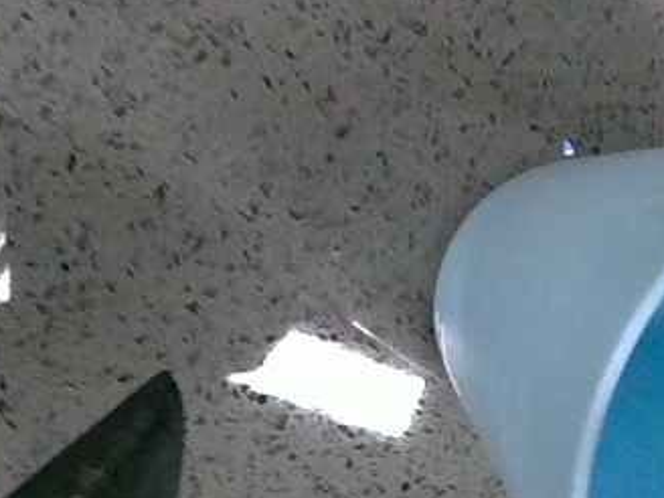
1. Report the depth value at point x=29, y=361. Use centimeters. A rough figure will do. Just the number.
15
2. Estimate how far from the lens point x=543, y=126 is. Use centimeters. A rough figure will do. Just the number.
16
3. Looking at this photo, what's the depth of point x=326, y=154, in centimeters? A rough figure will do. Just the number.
15
